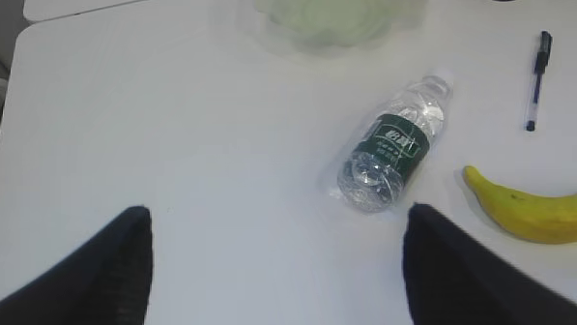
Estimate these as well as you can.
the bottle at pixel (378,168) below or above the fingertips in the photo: above
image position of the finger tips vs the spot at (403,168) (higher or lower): lower
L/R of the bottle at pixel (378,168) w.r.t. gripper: right
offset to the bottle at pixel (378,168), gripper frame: right: 10cm, down: 13cm, forward: 30cm
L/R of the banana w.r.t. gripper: right
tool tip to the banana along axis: 26cm
